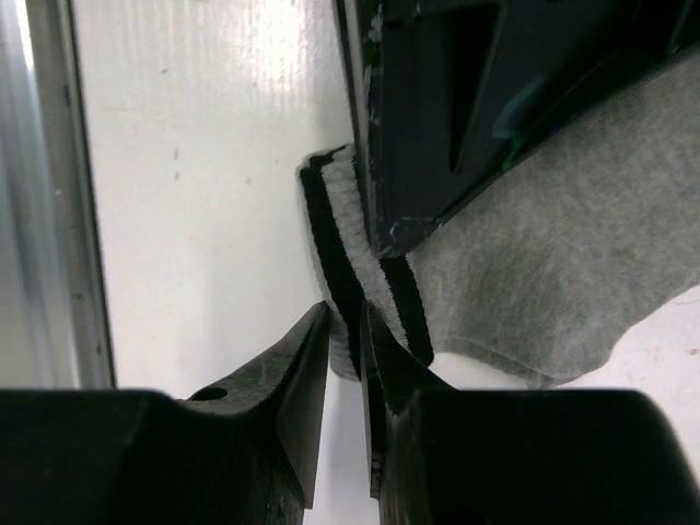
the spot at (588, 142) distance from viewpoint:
14.4 cm
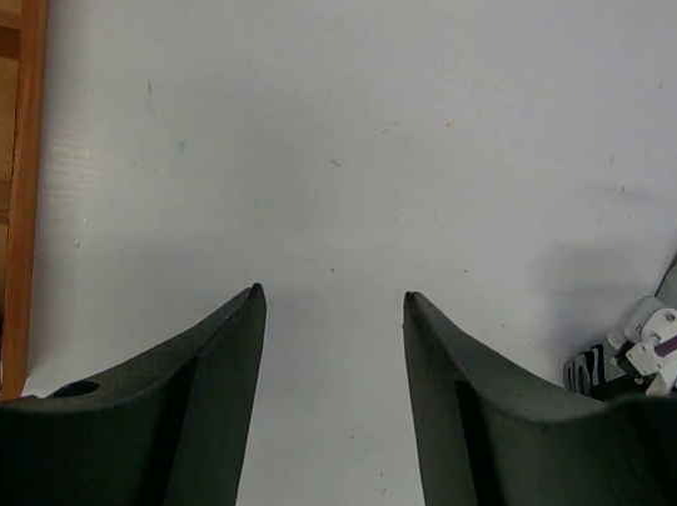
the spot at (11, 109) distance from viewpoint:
25.4 cm
